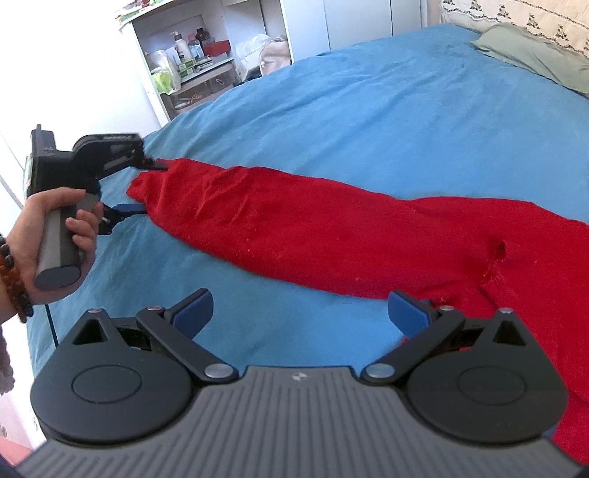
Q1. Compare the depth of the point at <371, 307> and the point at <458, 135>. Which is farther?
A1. the point at <458, 135>

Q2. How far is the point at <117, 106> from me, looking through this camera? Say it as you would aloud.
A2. eighty-four centimetres

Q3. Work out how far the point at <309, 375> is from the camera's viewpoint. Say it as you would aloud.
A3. six centimetres

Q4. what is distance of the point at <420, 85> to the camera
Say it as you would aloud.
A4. forty-eight centimetres

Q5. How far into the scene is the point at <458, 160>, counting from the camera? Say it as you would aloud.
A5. thirty centimetres

